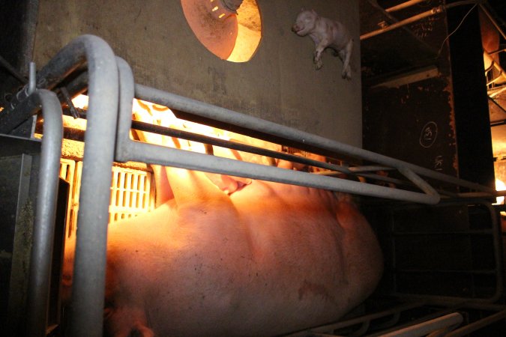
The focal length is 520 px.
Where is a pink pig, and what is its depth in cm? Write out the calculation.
Location: (237, 260)
Opposite edges: (64, 273), (378, 249)
Size in pixels = sqrt((378 - 64)^2 + (273 - 249)^2) = 315 px
Actual size ≈ 109.2 cm
Depth = focal length * actual size / size in pixels = 520 * 109.2 / 315 = 180.3 cm
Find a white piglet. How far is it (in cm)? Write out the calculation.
Location: (325, 37)
Opposite edges: (300, 12), (351, 69)
Size in pixels = sqrt((351 - 300)^2 + (69 - 12)^2) = 76 px
Actual size ≈ 29.8 cm
Depth = focal length * actual size / size in pixels = 520 * 29.8 / 76 = 203.9 cm
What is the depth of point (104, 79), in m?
1.011
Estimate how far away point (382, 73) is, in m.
2.992
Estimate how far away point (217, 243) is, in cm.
171.9
